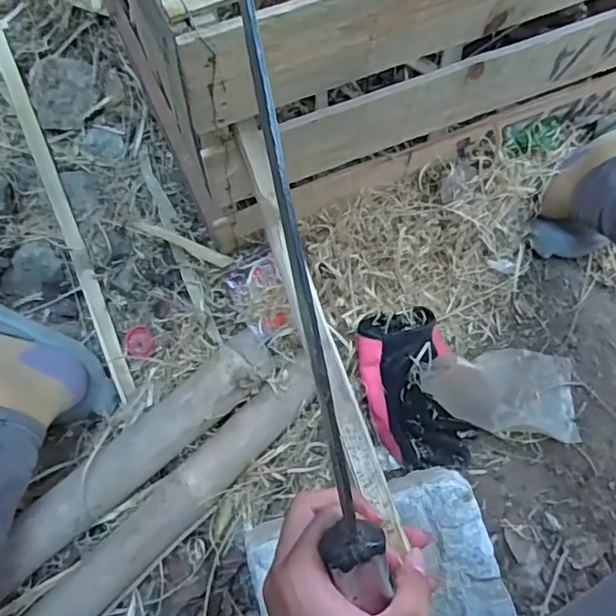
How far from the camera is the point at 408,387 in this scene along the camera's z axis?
59.0 cm

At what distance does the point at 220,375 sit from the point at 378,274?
0.634ft

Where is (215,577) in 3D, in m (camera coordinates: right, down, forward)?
(-0.087, 0.254, 0.550)

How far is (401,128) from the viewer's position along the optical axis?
1.772ft

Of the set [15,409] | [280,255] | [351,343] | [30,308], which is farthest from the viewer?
[30,308]

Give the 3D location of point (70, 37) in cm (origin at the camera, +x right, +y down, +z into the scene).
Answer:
(-29.9, -34.0, 73.4)

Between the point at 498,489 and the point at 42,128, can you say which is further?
the point at 42,128

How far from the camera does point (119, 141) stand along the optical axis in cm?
68.9

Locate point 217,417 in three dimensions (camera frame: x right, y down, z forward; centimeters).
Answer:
(-8.8, 10.7, 56.8)

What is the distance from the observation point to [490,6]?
425 millimetres

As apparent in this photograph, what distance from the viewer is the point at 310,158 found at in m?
0.51

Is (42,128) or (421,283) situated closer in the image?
(421,283)

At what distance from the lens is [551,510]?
1.938ft

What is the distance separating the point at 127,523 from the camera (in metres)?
0.54

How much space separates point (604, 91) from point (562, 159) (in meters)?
0.10

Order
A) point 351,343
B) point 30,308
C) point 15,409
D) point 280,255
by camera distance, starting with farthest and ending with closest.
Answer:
point 30,308 > point 351,343 > point 15,409 > point 280,255

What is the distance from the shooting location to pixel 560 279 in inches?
26.55

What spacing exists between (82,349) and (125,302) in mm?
69

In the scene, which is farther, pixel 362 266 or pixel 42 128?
pixel 42 128

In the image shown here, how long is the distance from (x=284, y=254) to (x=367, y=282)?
0.22 m

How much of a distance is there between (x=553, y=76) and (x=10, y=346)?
1.894ft

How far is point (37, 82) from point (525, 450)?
2.237 feet

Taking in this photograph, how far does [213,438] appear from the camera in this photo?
0.57 metres
